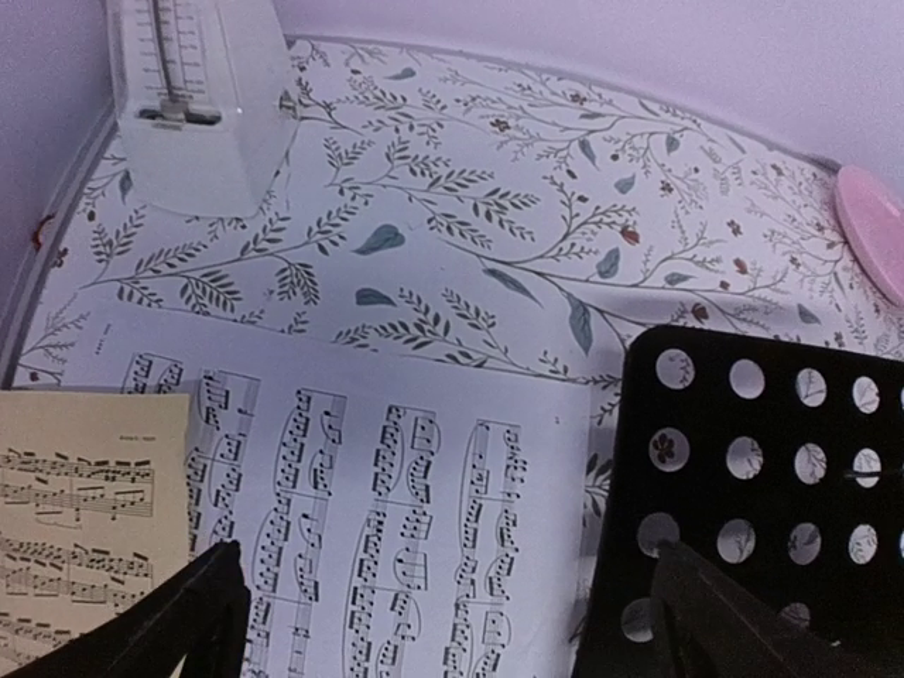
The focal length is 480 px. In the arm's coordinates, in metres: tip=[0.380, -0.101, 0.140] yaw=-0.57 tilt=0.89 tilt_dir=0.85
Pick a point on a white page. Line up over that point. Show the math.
White page: at (382, 524)
Spot straight below the gripper: (398, 556)
Error right in the picture ~ -0.009 m
Error up in the picture ~ 0.016 m
Picture right, in the arm's axes = (cos(yaw), sin(yaw)) = (cos(-0.57), sin(-0.57)) = (0.842, -0.540)
Picture up, in the arm's axes = (-sin(yaw), cos(yaw)) = (0.540, 0.842)
Move = error right * picture right + error up * picture up = -0.009 * (0.842, -0.540) + 0.016 * (0.540, 0.842) = (0.001, 0.018) m
Goal = tip + move = (0.380, -0.101) + (0.001, 0.018) = (0.381, -0.083) m
Distance to move = sqrt(0.001**2 + 0.018**2) = 0.018 m
Lined up to begin with (within 0.02 m)? 0.018 < 0.02, so yes
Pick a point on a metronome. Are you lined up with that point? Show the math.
Metronome: at (197, 106)
Spot straight below the gripper: (398, 556)
Error right in the picture ~ -0.127 m
Error up in the picture ~ 0.208 m
Picture right, in the arm's axes = (cos(yaw), sin(yaw)) = (cos(-0.57), sin(-0.57)) = (0.842, -0.540)
Picture up, in the arm's axes = (-sin(yaw), cos(yaw)) = (0.540, 0.842)
Move = error right * picture right + error up * picture up = -0.127 * (0.842, -0.540) + 0.208 * (0.540, 0.842) = (0.005, 0.244) m
Goal = tip + move = (0.380, -0.101) + (0.005, 0.244) = (0.385, 0.143) m
Distance to move = sqrt(0.005**2 + 0.244**2) = 0.244 m
Lined up (within 0.02 m)? 0.244 >= 0.02, so no
